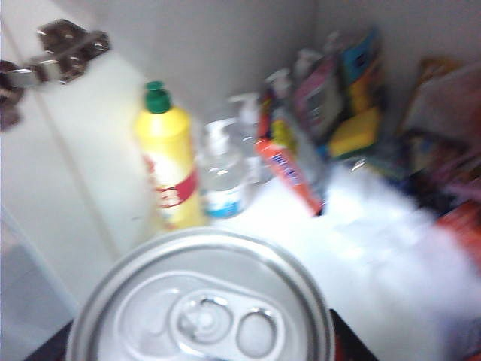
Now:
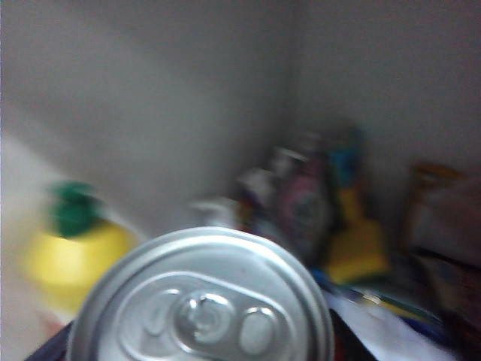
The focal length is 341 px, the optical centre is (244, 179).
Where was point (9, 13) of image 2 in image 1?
out of view
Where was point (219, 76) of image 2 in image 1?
out of view
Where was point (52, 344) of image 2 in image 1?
on the gripper
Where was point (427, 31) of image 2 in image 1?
out of view
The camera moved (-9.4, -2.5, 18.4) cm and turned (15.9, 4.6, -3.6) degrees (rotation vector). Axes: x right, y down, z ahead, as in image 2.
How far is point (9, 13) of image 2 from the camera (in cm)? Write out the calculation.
Same point in image 1: out of view, so can't triangulate
Depth ~ 17.6 cm
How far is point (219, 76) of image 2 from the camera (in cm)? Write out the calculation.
Same point in image 1: out of view, so can't triangulate
Depth ~ 36.0 cm
